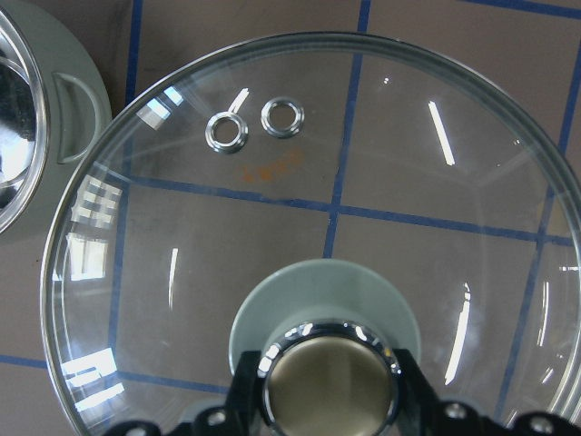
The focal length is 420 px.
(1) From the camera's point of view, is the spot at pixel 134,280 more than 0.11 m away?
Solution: yes
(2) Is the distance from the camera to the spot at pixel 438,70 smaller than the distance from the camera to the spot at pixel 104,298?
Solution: yes
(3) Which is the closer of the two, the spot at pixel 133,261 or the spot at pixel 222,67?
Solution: spot at pixel 222,67
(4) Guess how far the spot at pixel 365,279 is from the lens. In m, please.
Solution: 0.146
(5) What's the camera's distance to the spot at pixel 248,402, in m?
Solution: 0.120
